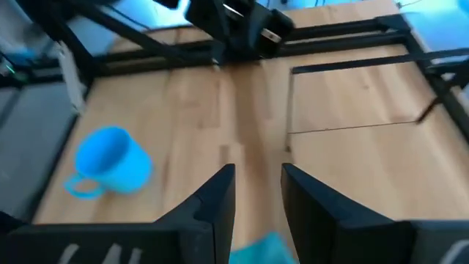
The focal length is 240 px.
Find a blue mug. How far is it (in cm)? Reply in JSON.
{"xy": [108, 158], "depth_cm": 39.6}
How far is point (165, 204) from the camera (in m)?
0.396
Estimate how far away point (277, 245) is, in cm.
33.2
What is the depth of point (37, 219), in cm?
40.6
